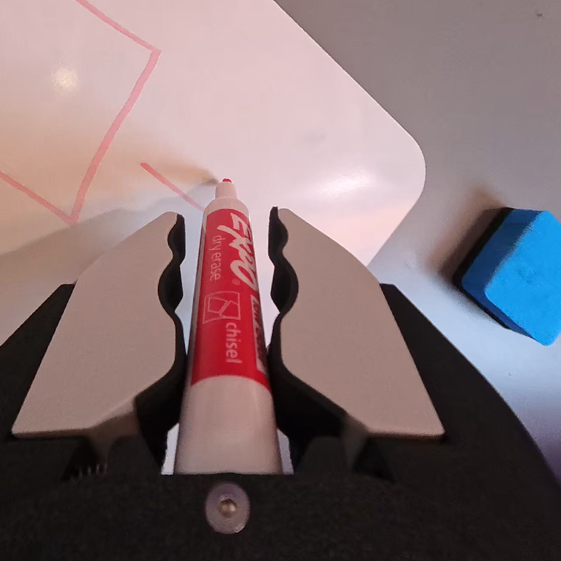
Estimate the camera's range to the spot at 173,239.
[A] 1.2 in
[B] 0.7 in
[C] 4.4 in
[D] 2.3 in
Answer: C
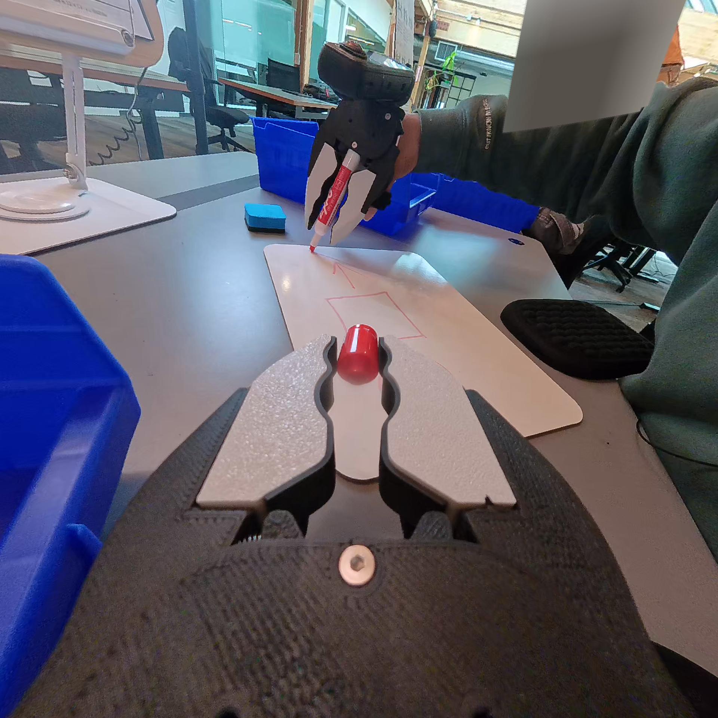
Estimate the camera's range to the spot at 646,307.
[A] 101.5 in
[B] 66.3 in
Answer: A
